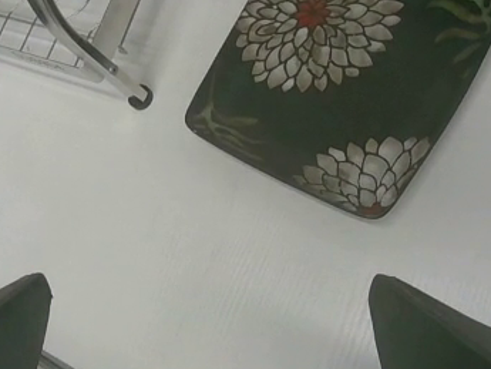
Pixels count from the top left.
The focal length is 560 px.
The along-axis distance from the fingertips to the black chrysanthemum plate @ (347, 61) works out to 294 millimeters.
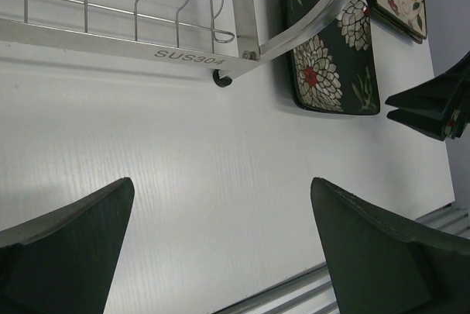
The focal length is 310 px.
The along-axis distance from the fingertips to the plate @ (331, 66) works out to 297 millimeters.
